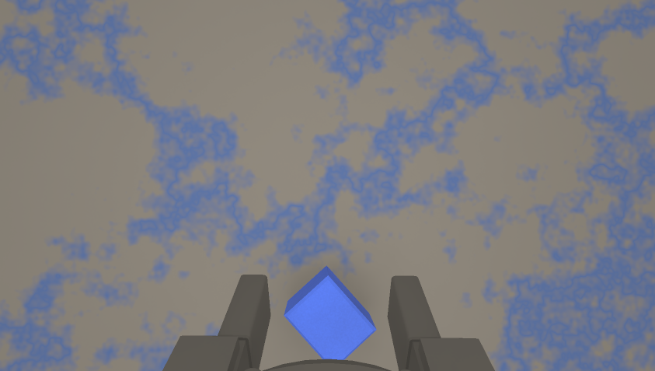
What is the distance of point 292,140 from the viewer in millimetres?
166

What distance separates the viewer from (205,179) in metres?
0.163

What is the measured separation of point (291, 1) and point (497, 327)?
205 mm

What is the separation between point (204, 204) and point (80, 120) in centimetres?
7.7

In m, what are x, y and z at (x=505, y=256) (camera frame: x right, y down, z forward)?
(0.095, 0.038, 0.168)

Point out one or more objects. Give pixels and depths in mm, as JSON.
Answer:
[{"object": "block", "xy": [329, 316], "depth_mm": 141}]

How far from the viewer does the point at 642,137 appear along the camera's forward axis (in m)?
0.173

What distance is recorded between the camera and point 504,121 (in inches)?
6.70

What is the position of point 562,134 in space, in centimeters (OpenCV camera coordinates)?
(12.8, -2.8, 17.1)

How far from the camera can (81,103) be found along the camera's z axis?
162 millimetres

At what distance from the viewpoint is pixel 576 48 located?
173 millimetres

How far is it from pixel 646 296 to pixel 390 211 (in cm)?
14.6

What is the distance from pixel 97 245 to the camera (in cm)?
16.0

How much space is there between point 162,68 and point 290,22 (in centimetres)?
7.1

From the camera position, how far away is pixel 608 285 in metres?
0.170
